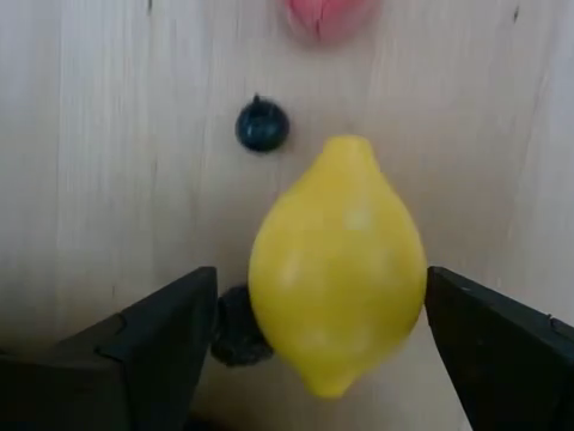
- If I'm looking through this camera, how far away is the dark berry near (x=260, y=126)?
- About 10.9 cm.
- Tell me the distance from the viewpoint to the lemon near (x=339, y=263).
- I'd estimate 8.9 cm.
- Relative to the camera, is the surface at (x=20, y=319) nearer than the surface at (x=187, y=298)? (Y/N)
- N
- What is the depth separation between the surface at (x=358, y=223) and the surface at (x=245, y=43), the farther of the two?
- by 2.2 cm
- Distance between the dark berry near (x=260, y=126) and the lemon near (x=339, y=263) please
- Looks like 4.5 cm.
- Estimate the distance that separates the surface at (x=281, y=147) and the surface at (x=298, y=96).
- Around 1.6 cm, point to point.
